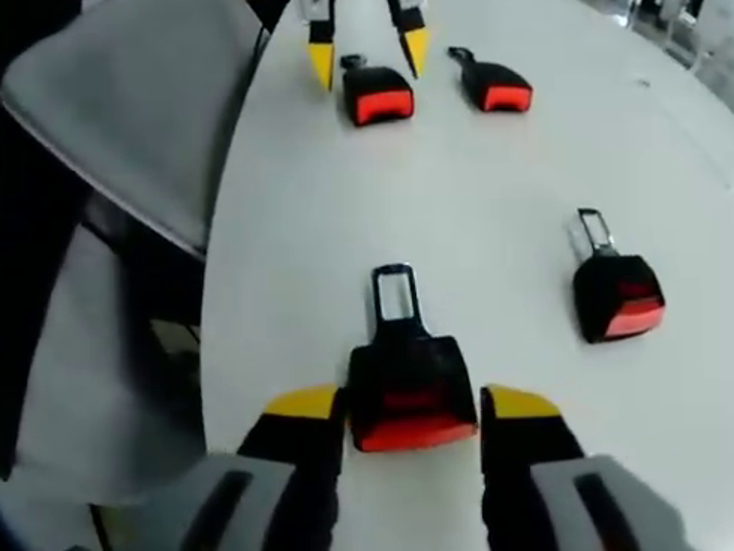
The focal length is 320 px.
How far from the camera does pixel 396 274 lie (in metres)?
0.167

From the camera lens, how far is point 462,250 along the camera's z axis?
17.2 centimetres

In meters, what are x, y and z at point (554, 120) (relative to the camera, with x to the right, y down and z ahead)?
(0.175, -0.144, 0.233)

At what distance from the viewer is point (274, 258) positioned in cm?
17.8

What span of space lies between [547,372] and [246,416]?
0.151m

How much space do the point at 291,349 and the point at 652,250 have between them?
0.821ft

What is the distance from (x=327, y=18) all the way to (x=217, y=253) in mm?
201

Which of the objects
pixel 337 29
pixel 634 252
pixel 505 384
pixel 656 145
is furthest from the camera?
pixel 337 29

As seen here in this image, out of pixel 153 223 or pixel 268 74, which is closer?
pixel 153 223

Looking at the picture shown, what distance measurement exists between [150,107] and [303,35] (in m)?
0.310

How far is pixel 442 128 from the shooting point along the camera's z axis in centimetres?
22.6

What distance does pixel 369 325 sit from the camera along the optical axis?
0.156 metres

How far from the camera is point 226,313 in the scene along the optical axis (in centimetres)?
16.3

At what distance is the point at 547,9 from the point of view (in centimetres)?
50.4

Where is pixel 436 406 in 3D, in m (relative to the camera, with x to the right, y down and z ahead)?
(0.025, 0.050, 0.110)

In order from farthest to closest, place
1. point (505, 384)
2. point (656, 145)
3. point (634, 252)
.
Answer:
point (656, 145)
point (634, 252)
point (505, 384)

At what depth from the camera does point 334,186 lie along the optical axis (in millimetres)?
201

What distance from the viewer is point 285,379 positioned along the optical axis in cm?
14.5

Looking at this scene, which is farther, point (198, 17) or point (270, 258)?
point (198, 17)

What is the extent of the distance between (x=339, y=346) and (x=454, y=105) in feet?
0.735

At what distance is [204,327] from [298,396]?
3.62 inches

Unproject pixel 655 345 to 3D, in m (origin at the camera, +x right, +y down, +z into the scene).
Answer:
(0.175, 0.049, 0.132)
